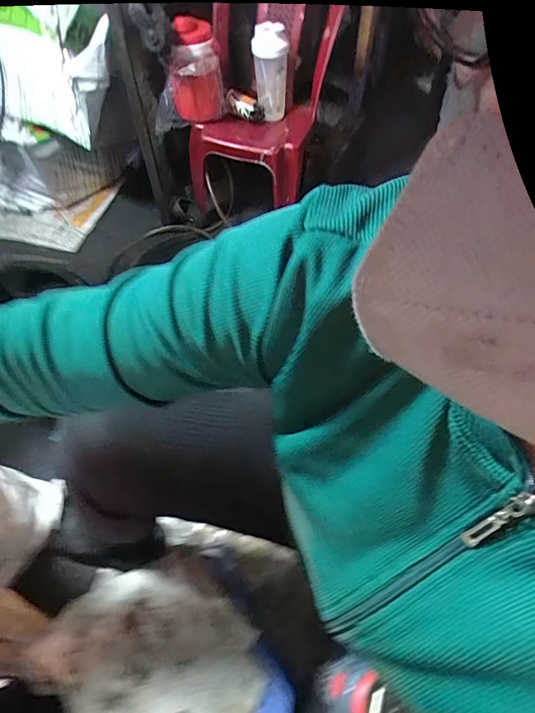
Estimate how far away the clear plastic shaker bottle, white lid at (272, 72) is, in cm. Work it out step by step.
Opposite edges: (269, 21), (269, 122)
True size ~ 29.7 cm
Size in the image = 122 - 21 = 101 px
Focal length ~ 410 px
Depth = focal length * true size / size in the image = 410 * 29.7 / 101 = 120.6 cm
